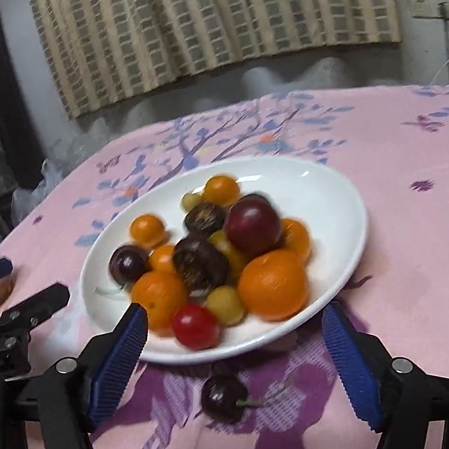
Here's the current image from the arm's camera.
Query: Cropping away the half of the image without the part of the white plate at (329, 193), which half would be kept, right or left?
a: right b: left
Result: a
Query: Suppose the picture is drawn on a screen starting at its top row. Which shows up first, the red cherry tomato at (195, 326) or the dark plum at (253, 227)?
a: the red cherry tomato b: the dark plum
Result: b
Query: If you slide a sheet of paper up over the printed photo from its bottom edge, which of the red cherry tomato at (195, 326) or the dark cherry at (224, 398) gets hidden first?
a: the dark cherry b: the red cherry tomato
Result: a
